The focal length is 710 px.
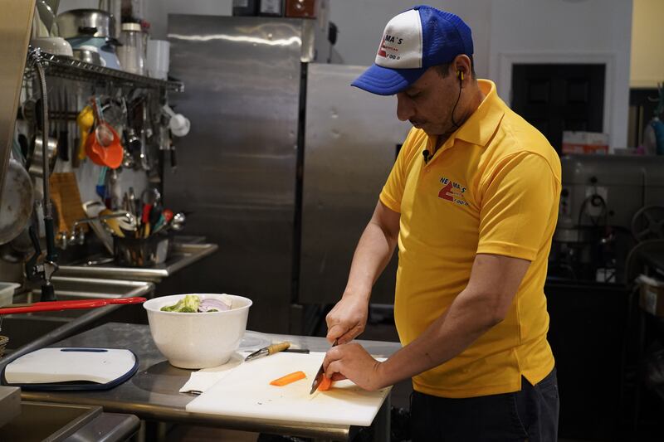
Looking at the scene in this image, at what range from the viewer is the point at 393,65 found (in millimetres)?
1357

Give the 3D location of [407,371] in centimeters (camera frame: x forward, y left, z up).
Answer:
(130, -14, -28)

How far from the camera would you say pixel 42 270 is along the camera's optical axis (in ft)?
6.55

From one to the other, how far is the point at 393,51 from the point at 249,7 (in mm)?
2494

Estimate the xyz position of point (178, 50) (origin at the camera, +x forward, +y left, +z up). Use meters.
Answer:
(3.67, 0.79, 0.88)

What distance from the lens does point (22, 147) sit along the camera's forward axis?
233 centimetres

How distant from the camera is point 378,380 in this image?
130cm

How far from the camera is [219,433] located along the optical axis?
281 centimetres

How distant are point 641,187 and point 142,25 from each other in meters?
2.35

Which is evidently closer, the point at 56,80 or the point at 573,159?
the point at 56,80

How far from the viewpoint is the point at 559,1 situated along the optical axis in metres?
5.76

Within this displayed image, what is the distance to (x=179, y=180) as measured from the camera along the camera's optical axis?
3.74m

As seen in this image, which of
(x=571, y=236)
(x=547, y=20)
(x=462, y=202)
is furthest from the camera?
(x=547, y=20)

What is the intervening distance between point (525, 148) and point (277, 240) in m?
2.56

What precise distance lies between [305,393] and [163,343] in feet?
1.03

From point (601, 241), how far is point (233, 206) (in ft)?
6.02

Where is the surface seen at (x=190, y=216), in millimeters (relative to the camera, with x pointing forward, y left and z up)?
(3770, 750, 26)

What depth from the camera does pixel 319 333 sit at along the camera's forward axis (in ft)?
14.7

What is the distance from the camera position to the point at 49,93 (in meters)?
2.60

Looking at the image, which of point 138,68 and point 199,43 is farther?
point 199,43

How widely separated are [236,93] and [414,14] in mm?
2419

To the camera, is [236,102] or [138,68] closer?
[138,68]

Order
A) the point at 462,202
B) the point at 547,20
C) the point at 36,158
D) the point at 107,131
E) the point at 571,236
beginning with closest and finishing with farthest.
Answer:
the point at 462,202, the point at 36,158, the point at 107,131, the point at 571,236, the point at 547,20
